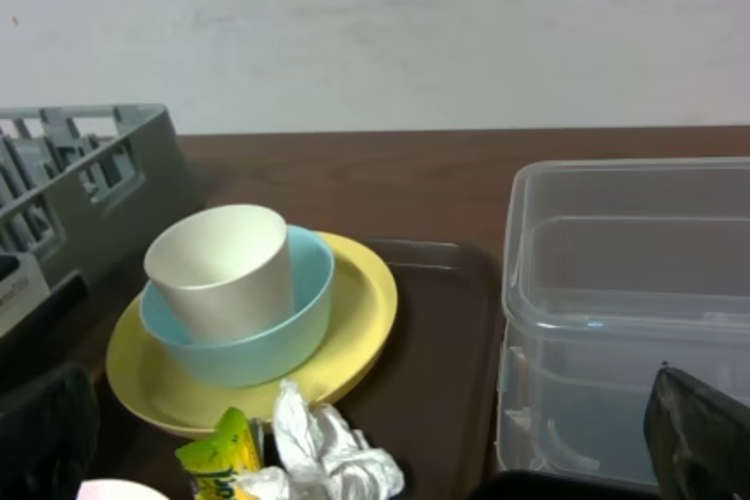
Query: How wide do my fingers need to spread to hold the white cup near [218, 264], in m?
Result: Maybe 0.067 m.
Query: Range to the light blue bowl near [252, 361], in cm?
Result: I'd say 30.5 cm.
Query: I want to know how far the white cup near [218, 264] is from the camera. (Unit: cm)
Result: 32.1 cm or so.
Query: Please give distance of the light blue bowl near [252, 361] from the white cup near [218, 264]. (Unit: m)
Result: About 0.058 m, straight-line.
